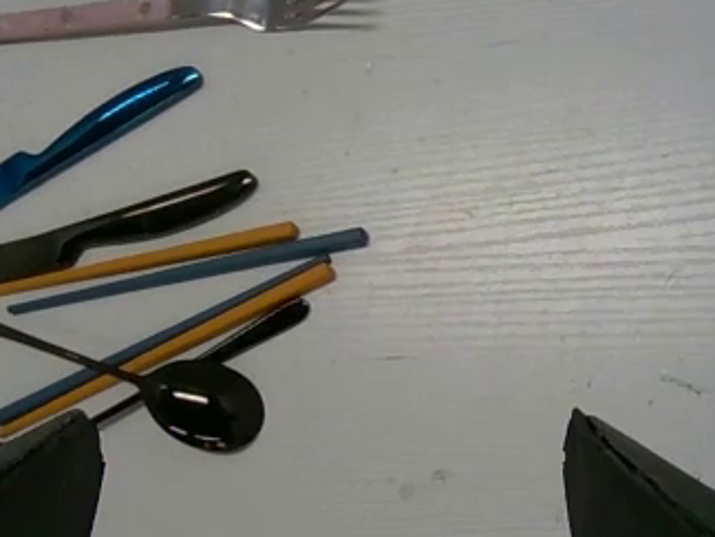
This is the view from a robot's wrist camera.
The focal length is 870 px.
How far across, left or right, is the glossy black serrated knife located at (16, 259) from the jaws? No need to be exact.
17 cm to the left
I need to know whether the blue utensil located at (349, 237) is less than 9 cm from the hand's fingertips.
No
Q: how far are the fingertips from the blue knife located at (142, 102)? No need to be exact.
31 cm
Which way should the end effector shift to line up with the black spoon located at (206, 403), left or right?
Left
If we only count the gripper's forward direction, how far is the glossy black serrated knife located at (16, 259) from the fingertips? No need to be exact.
22 cm
